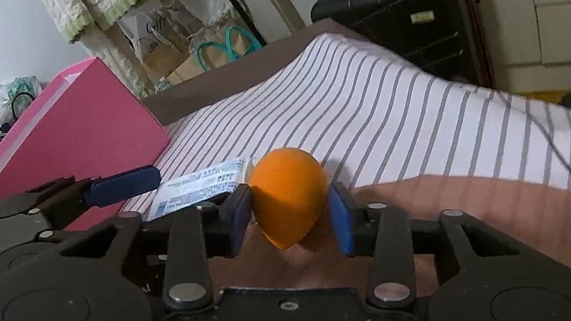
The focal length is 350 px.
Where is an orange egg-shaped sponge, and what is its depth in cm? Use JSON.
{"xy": [287, 180], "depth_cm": 13.8}
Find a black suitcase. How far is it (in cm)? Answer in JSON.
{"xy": [416, 7], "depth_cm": 61.0}
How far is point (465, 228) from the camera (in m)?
0.081
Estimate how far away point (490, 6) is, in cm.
73.2
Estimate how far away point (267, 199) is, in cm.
13.7
